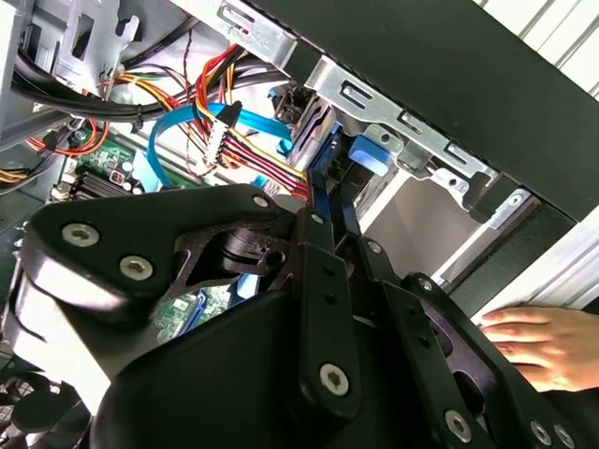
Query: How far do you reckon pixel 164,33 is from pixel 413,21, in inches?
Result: 8.7 inches
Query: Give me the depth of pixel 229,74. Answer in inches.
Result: It's roughly 8.7 inches from the lens.
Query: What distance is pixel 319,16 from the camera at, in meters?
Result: 0.116 meters from the camera.
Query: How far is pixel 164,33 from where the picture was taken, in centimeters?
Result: 27.1 centimeters.
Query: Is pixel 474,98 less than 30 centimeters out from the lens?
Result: yes
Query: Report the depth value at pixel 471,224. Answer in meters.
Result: The depth is 0.167 meters.
